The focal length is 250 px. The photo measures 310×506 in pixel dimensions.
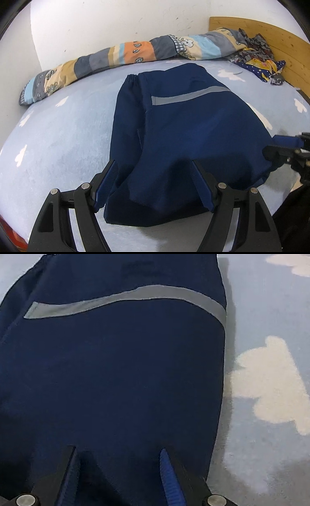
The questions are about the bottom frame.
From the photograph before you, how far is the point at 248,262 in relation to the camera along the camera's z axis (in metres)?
0.339

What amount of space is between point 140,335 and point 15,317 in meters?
0.164

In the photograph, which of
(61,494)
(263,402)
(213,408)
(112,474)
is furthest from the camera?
(263,402)

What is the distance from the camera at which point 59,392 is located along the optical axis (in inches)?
6.43

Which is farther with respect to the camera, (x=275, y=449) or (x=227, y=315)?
(x=227, y=315)

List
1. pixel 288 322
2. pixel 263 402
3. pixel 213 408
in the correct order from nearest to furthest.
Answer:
pixel 213 408 < pixel 263 402 < pixel 288 322

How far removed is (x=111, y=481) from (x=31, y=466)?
0.180ft

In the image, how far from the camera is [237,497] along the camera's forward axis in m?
0.150

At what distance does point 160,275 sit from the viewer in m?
0.226

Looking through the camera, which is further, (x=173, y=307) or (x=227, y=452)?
(x=173, y=307)

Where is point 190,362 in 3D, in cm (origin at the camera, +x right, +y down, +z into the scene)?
(2.4, -1.2, 16.9)

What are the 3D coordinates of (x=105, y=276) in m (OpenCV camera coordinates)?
(-0.048, -0.108, 0.244)

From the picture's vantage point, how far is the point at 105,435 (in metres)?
0.139

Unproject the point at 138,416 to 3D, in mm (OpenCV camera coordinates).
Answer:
(-9, 21, 143)

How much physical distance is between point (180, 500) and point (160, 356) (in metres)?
0.102

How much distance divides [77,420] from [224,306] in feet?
0.545

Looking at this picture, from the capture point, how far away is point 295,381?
198mm

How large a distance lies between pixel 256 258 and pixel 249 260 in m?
0.020

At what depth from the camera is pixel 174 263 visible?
0.784 ft

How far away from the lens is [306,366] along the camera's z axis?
20.7 cm

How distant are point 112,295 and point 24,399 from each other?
0.393 feet

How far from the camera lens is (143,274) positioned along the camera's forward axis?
0.755 ft

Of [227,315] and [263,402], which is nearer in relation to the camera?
[263,402]
